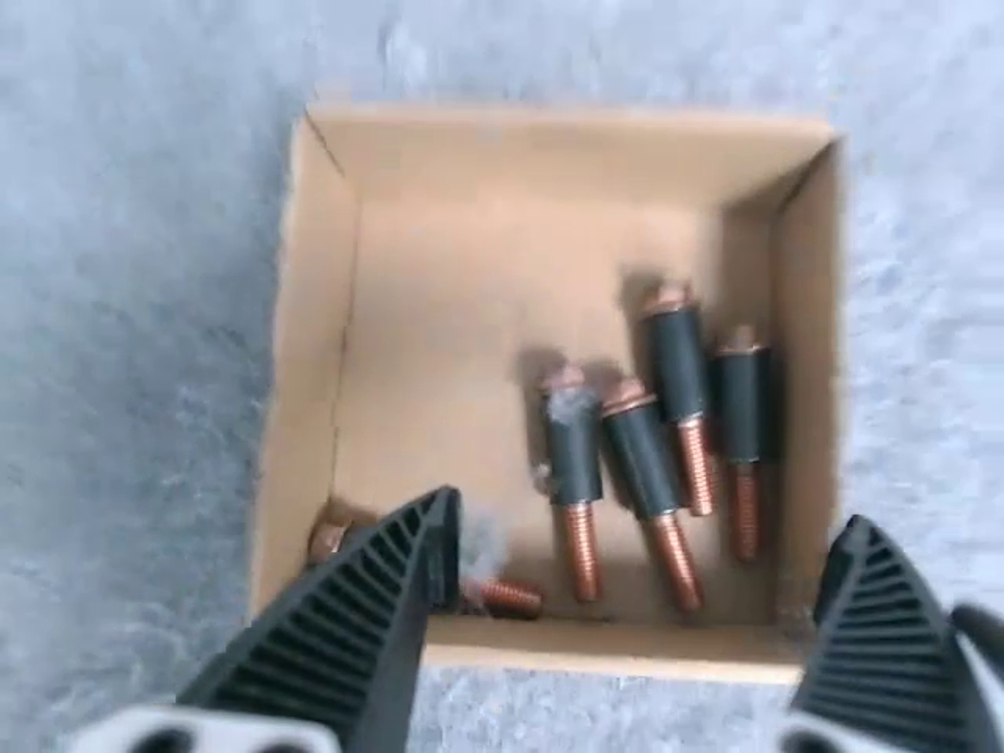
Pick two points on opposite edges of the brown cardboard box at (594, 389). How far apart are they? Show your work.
Actual span: about 15.5 cm
Edges: (275, 371), (834, 403)
Span in the image = sqrt((834 - 275)^2 + (403 - 371)^2) = 560 px
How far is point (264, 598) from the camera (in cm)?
19.2
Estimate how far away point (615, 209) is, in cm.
24.8
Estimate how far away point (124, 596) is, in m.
0.24
